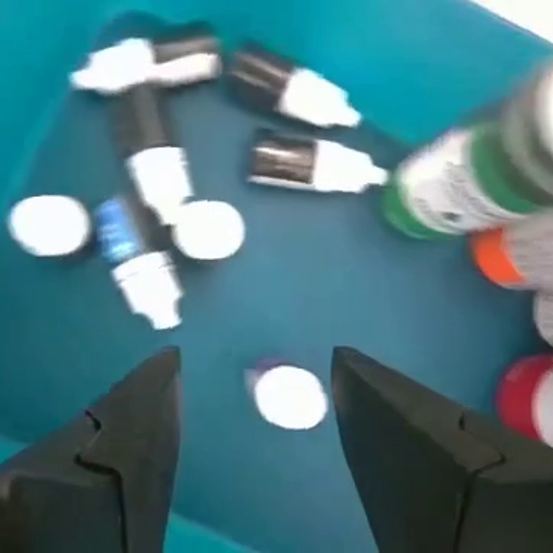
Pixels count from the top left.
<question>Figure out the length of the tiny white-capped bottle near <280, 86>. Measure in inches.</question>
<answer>2.0</answer>
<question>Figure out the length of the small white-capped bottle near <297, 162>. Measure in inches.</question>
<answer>2.0</answer>
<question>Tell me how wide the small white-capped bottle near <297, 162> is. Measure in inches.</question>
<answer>0.7</answer>
